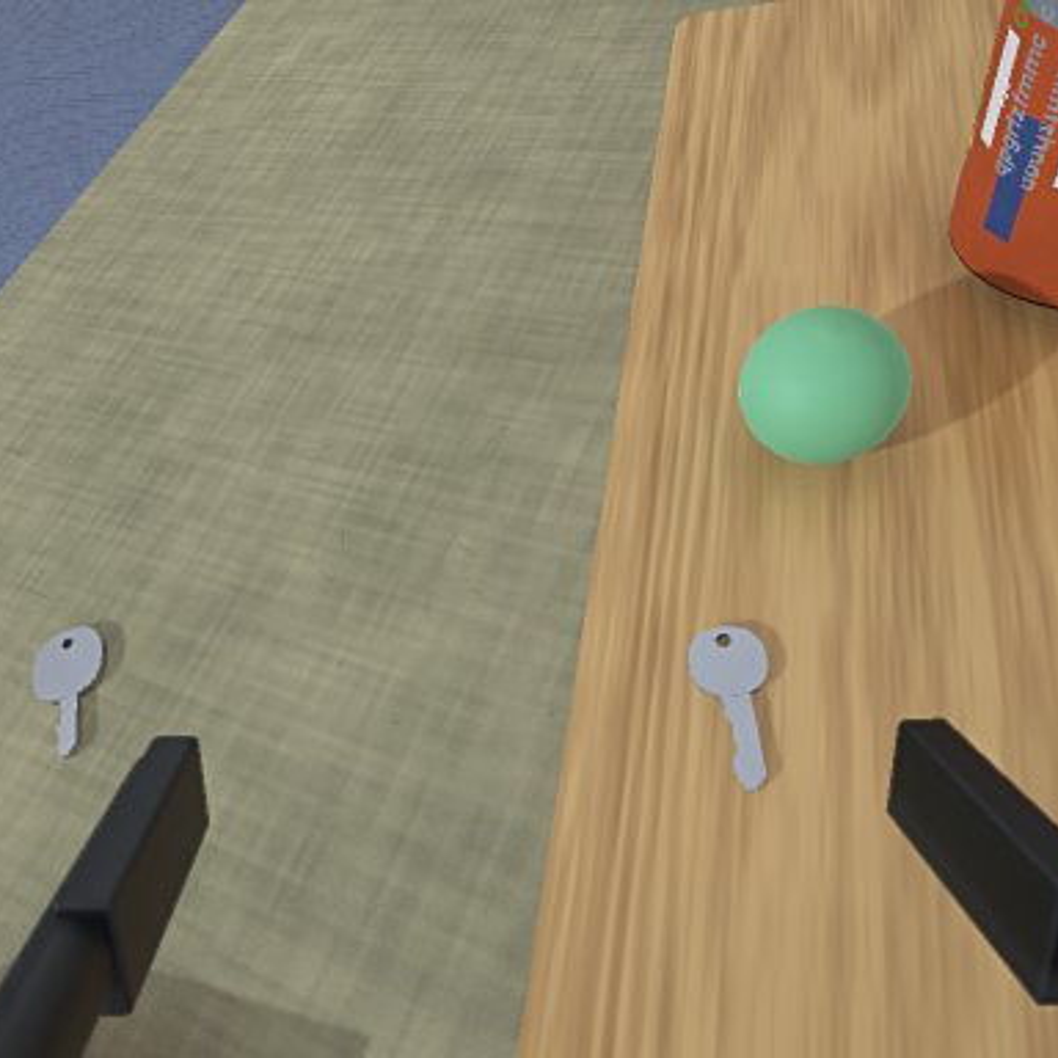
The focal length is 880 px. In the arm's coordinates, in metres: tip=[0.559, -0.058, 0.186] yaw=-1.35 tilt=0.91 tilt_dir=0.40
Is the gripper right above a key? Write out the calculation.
Key: pixel (734, 690)
Spot straight below the gripper: (621, 926)
Offset right in the picture ~ 0.036 m
Offset up in the picture ~ 0.054 m
Picture right, in the arm's axes = (cos(yaw), sin(yaw)) = (cos(-1.35), sin(-1.35)) = (0.219, -0.976)
Picture up, in the arm's axes = (-sin(yaw), cos(yaw)) = (0.976, 0.219)
Move = offset right * picture right + offset up * picture up = 0.036 * (0.219, -0.976) + 0.054 * (0.976, 0.219) = (0.061, -0.023) m
Goal = tip + move = (0.559, -0.058) + (0.061, -0.023) = (0.620, -0.081) m
Length of the move = sqrt(0.061**2 + (-0.023)**2) = 0.065 m
Lined up (within 0.02 m)? 0.065 >= 0.02, so no
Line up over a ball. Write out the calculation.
Ball: pixel (825, 384)
Spot straight below the gripper: (621, 926)
Offset right in the picture ~ 0.068 m
Offset up in the picture ~ 0.117 m
Picture right, in the arm's axes = (cos(yaw), sin(yaw)) = (cos(-1.35), sin(-1.35)) = (0.219, -0.976)
Picture up, in the arm's axes = (-sin(yaw), cos(yaw)) = (0.976, 0.219)
Move = offset right * picture right + offset up * picture up = 0.068 * (0.219, -0.976) + 0.117 * (0.976, 0.219) = (0.129, -0.041) m
Goal = tip + move = (0.559, -0.058) + (0.129, -0.041) = (0.688, -0.099) m
Length of the move = sqrt(0.129**2 + (-0.041)**2) = 0.135 m
Lined up already (within 0.02 m)? 0.135 >= 0.02, so no
